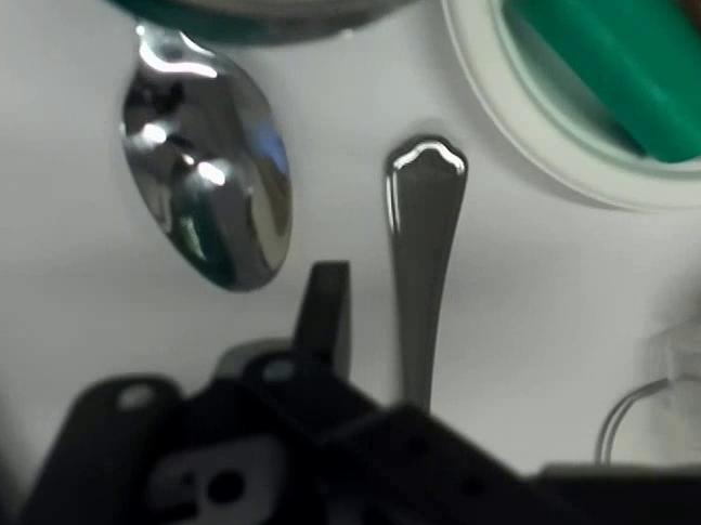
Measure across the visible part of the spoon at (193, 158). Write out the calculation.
Actual size: about 3.8 cm
Opposite edges: (135, 184), (275, 124)
Size in pixels = sqrt((275 - 135)^2 + (184 - 124)^2) = 152 px
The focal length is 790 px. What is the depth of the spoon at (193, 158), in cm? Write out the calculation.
Distance from the camera = focal length * actual size / size in pixels = 790 * 3.8 / 152 = 19.8 cm
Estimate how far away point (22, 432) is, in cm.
22.7
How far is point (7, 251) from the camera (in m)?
0.208
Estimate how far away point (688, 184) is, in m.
0.224
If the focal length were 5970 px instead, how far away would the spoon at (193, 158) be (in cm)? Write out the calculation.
Distance from the camera = focal length * actual size / size in pixels = 5970 * 3.8 / 152 = 149.2 cm
